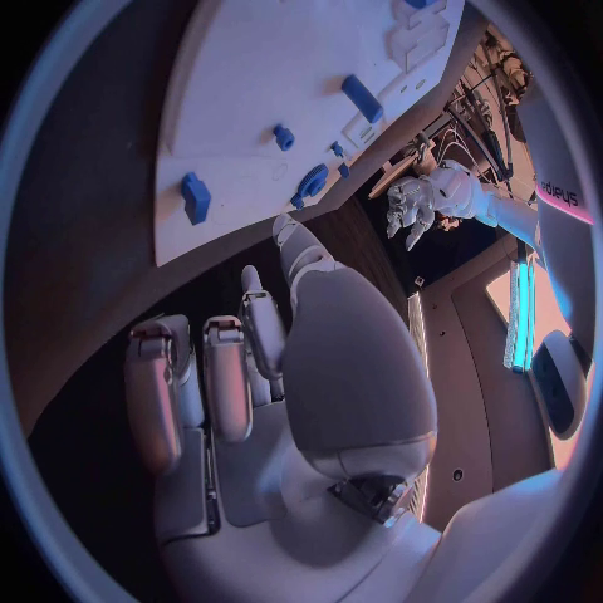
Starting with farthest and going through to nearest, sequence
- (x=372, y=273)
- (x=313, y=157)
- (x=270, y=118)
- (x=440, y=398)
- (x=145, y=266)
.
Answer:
(x=372, y=273), (x=440, y=398), (x=313, y=157), (x=145, y=266), (x=270, y=118)

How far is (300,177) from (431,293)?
3042 mm

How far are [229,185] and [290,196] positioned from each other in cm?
15.2

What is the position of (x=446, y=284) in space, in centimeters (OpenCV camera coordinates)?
(245.1, -21.8, 212.2)

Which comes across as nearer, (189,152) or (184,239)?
(189,152)

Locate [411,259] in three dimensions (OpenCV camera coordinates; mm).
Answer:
(2073, -603, 2611)

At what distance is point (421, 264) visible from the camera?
99.86 inches

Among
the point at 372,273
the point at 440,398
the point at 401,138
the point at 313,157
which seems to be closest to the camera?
the point at 313,157

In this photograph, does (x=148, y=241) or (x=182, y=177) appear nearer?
(x=182, y=177)

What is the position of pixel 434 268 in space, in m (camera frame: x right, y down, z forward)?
(2.464, -0.473, 2.427)

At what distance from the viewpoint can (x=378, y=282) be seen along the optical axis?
1.801 metres

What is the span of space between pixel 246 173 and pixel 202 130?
0.077 m

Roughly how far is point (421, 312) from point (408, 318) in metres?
0.218

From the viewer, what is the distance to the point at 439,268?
2374 millimetres

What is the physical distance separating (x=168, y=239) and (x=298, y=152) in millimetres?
159

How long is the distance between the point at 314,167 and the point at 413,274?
321.8 cm

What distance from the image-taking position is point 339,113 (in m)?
0.143

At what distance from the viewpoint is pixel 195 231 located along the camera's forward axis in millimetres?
155

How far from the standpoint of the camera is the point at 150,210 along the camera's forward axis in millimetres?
93

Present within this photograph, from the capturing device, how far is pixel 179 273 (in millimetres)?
199

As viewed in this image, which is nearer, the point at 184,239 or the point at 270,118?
the point at 270,118

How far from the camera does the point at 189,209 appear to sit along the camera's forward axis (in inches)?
3.95

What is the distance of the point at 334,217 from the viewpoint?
1.520 meters
